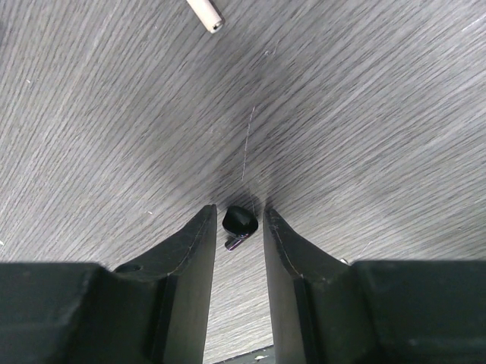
Depth to the black bud @ (237, 218), please.

The z-distance from the camera to the black bud @ (237, 218) is 14.8 cm.

